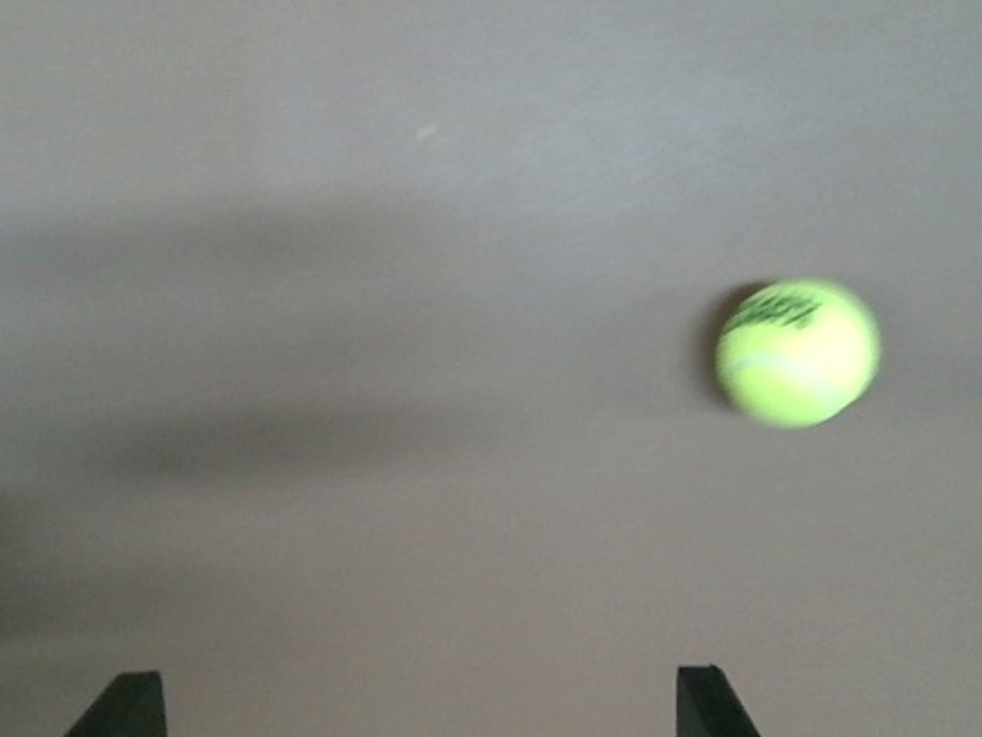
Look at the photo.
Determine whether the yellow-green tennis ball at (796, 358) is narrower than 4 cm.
No.

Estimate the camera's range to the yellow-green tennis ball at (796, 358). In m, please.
0.386

